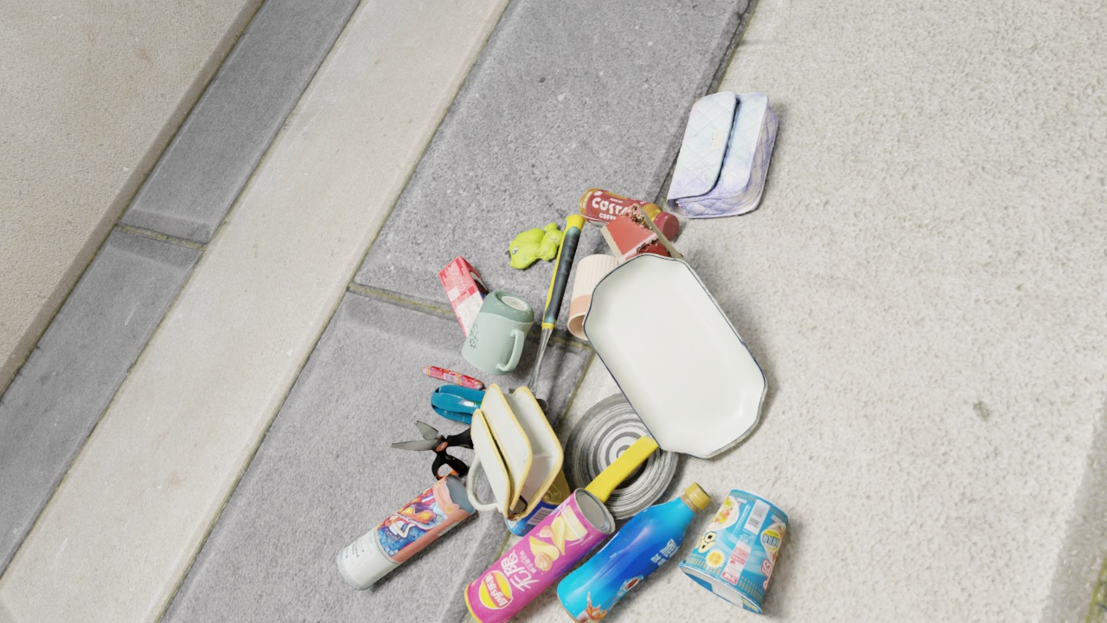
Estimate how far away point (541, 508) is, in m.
1.054
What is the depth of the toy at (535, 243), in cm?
134.8
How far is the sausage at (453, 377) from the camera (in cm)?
131.7
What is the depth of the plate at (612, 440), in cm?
105.9
